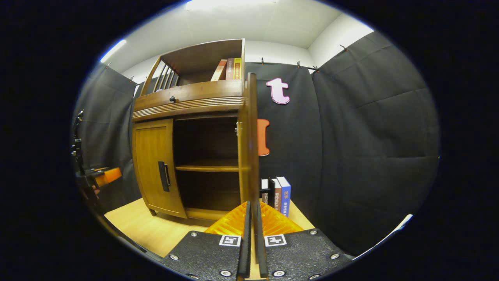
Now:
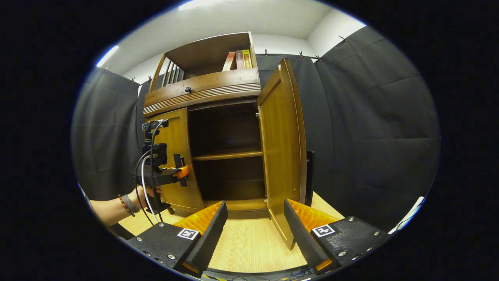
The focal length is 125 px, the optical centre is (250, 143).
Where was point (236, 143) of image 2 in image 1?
[221, 153]
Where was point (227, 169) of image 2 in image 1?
[210, 178]
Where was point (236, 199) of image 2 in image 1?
[216, 209]
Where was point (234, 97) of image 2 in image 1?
[216, 110]
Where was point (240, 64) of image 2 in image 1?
[229, 74]
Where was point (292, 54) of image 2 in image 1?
[289, 64]
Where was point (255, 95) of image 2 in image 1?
[236, 109]
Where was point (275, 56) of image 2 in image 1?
[270, 66]
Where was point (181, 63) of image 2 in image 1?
[176, 68]
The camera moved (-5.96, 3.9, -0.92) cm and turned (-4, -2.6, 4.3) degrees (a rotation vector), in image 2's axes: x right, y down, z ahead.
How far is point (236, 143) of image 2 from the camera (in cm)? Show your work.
In image 1: (221, 153)
Lens distortion: small
Corrected for the turn = (221, 153) rotated by (4, 2.6, -4.3) degrees = (228, 146)
Parallax in x = 228 - 236 = -8 px, too small to triangulate
Estimated depth ≈ 87.6 cm
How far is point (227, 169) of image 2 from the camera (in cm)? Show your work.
In image 1: (210, 178)
Lens distortion: too large to triangulate
Estimated depth ≈ 88.9 cm
